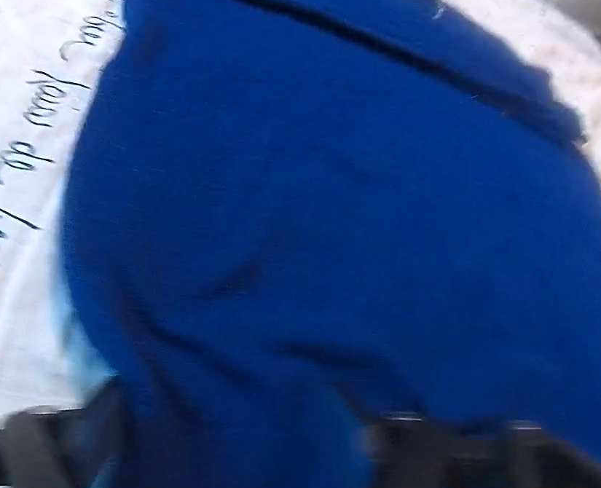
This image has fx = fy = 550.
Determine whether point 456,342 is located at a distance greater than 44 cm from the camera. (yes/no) No.
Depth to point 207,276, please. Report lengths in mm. Its depth is about 192 mm.
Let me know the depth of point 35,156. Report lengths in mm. Point 35,156 sits about 191 mm away.
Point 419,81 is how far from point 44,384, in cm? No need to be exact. It comes to 33 cm.
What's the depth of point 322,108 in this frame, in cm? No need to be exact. 30 cm or so.
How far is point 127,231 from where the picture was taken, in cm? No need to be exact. About 19 cm.
